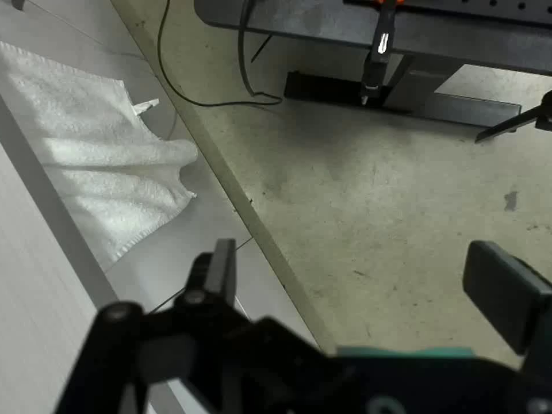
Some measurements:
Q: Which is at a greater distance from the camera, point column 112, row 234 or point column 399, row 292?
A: Point column 399, row 292.
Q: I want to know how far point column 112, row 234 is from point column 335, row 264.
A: 0.92 m.
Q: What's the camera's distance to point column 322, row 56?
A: 1.33 m.
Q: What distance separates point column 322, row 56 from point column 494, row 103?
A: 0.52 m.
